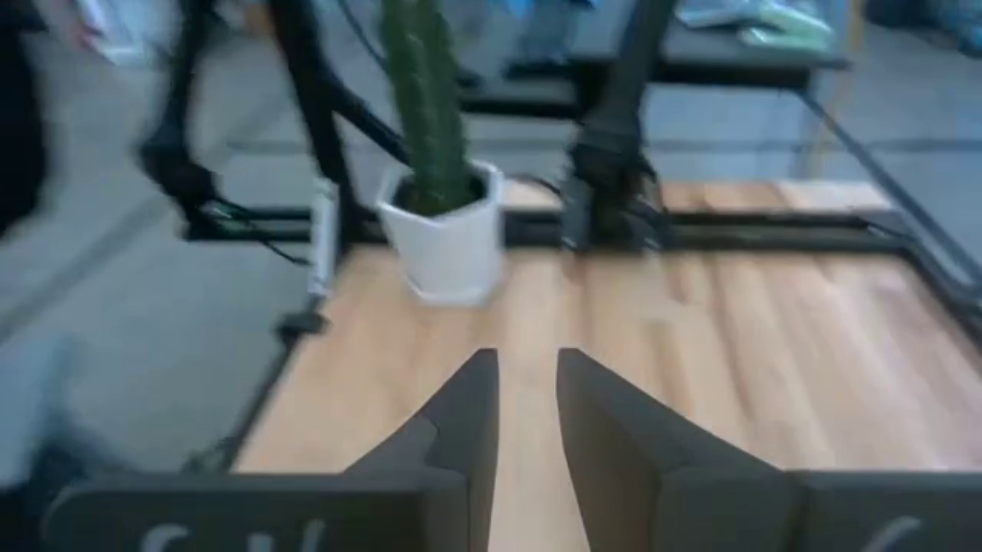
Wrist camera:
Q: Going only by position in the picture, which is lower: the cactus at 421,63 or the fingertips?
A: The fingertips
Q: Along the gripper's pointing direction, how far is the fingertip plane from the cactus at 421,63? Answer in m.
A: Approx. 0.389 m
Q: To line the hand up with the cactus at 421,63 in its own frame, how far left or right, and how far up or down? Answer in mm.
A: 71 mm left; 80 mm up
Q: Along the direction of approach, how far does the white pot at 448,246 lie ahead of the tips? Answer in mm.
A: Approx. 420 mm
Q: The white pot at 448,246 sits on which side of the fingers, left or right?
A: Left
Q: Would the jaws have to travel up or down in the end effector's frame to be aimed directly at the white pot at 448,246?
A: Down
